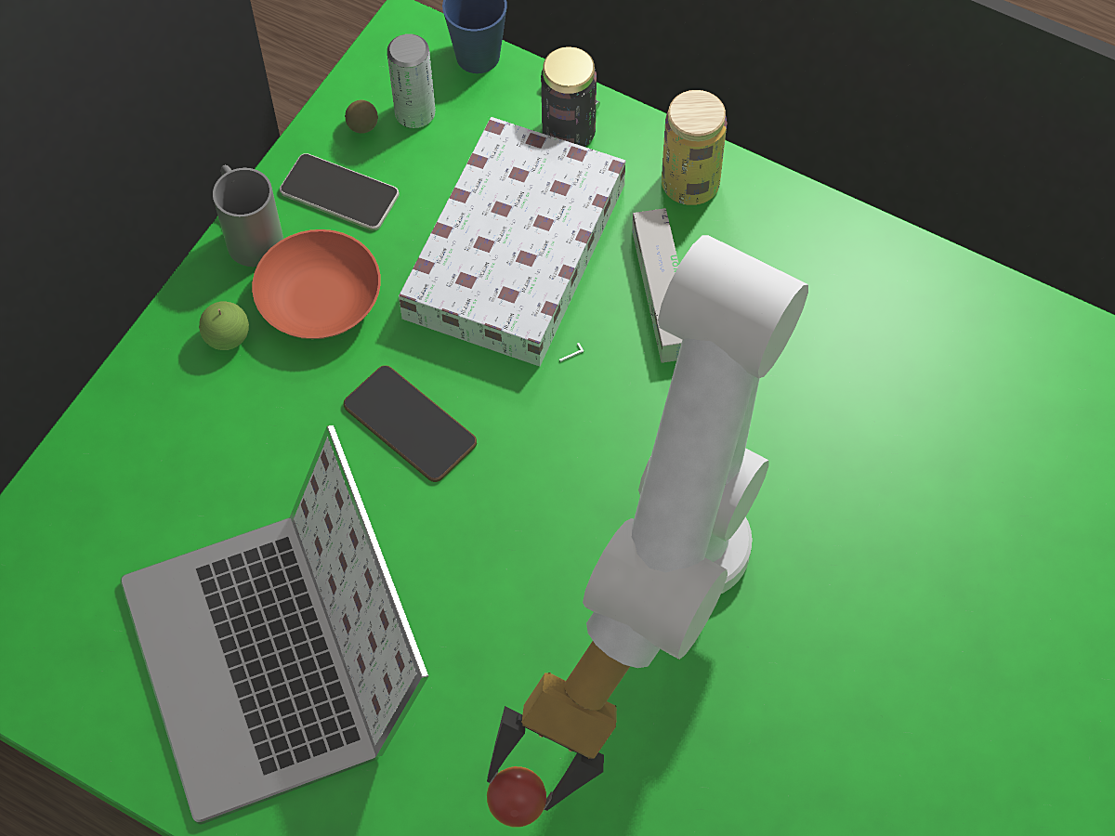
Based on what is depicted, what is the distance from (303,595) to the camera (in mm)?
2237

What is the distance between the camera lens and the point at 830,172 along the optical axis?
2888 millimetres

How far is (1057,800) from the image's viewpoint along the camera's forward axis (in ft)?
6.994

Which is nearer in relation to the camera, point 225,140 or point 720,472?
point 720,472

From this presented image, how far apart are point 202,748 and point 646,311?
2.472 ft

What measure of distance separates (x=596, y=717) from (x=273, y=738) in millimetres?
411

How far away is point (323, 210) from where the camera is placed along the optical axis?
2.496 metres

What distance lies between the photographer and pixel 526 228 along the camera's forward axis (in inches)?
95.35

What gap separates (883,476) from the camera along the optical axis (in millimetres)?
2318

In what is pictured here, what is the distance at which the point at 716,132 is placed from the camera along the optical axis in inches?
93.75

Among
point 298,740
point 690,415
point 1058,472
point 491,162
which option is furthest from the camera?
point 491,162

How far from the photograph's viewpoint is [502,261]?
7.871ft

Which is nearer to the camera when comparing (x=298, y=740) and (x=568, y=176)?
(x=298, y=740)

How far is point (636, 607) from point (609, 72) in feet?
4.311

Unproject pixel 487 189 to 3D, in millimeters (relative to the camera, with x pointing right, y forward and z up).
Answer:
(-87, 2450, 285)

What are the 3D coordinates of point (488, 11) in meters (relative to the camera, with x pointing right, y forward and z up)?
(-0.091, 2.583, 0.534)

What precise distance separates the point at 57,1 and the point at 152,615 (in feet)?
2.623
